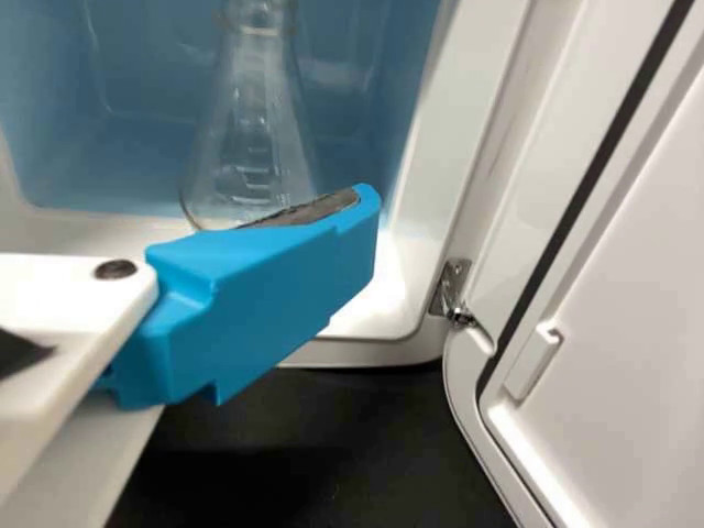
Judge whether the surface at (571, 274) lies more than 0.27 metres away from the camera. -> no
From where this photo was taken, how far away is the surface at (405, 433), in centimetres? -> 22.5 centimetres
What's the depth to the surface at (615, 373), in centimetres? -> 15.2 centimetres
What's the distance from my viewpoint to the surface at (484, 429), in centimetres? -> 20.5 centimetres
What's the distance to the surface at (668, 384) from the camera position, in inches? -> 5.4 inches
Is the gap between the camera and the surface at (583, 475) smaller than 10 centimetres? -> no
